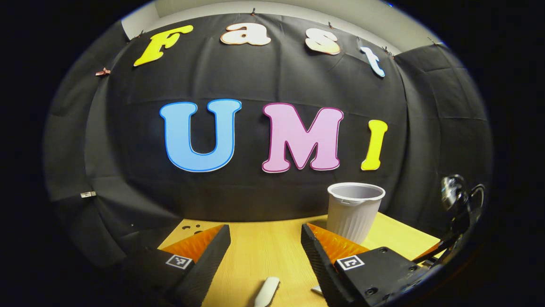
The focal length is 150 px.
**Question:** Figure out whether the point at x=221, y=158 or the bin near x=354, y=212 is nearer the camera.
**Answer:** The bin near x=354, y=212.

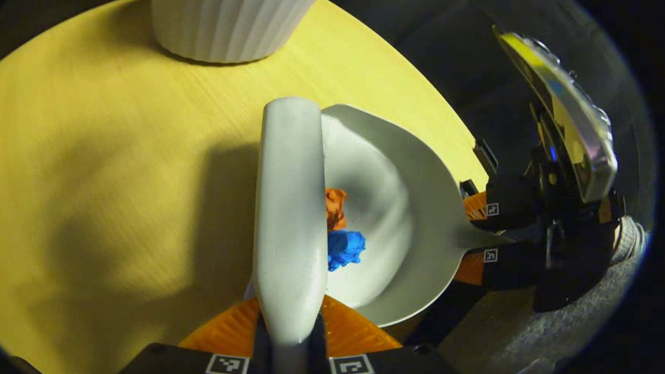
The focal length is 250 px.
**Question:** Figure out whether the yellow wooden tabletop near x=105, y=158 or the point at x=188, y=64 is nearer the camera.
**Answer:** The yellow wooden tabletop near x=105, y=158.

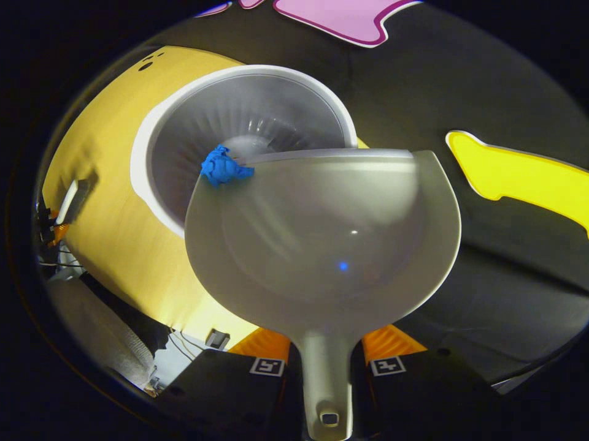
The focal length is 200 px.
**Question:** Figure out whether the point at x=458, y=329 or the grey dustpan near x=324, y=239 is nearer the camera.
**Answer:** The grey dustpan near x=324, y=239.

